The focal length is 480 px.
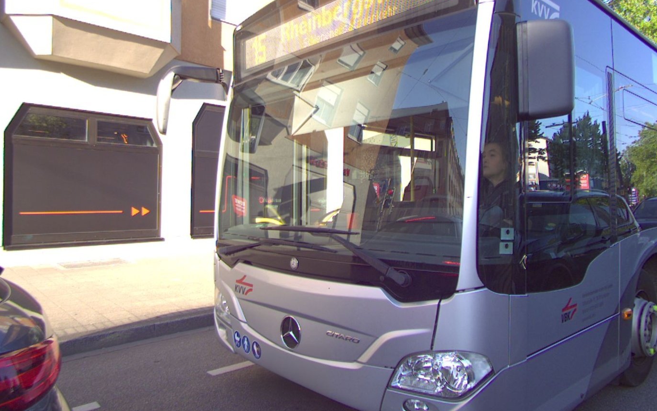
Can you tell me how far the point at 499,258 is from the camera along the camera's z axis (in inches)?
205

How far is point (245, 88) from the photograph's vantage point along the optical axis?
3869mm

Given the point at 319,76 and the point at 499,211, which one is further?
the point at 319,76

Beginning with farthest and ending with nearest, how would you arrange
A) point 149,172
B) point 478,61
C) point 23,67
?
point 149,172, point 23,67, point 478,61

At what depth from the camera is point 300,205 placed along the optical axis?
470 centimetres

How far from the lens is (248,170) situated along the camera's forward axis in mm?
4097

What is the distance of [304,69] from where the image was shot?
3.28m

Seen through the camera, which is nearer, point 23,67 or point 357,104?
point 357,104

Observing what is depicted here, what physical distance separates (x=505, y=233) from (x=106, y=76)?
8.20m

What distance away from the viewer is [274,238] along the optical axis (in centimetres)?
325

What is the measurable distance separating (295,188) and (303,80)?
4.75 ft

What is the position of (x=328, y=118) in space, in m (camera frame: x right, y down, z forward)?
(-0.01, -0.58, 3.31)

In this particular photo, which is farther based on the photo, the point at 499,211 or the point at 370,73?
the point at 370,73

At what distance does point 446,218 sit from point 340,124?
1.08 meters

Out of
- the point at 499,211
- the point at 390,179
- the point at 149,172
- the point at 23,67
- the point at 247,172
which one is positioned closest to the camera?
the point at 499,211

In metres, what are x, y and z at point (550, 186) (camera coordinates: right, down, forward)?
(1.39, -0.12, 3.15)

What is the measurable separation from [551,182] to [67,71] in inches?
326

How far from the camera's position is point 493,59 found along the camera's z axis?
2.39 m

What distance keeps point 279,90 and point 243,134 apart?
73cm

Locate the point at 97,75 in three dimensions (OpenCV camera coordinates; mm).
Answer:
(-4410, -2391, 8683)

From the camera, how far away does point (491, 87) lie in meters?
2.38

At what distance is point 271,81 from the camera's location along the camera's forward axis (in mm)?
3594

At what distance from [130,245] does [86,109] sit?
268 cm
